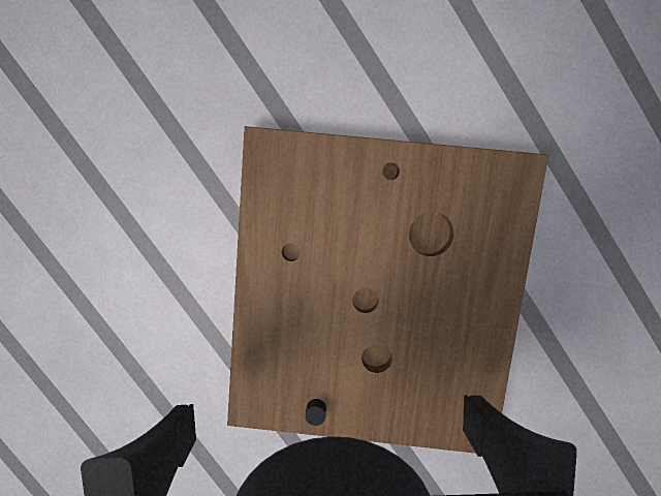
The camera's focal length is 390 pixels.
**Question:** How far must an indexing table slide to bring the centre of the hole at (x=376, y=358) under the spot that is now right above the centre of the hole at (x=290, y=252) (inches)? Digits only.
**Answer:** 2.6

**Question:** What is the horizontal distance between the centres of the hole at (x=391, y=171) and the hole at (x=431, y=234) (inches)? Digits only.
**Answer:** 1.3

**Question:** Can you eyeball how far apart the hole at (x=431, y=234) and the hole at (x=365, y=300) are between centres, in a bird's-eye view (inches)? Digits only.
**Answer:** 1.7

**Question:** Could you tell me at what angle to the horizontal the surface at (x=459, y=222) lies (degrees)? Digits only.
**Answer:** 1

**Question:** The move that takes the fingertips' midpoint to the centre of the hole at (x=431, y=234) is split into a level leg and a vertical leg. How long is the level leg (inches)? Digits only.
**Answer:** 3.3

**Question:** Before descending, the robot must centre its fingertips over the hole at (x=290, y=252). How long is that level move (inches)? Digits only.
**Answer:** 2.6

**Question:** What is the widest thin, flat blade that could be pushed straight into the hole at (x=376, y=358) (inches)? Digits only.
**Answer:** 0.6

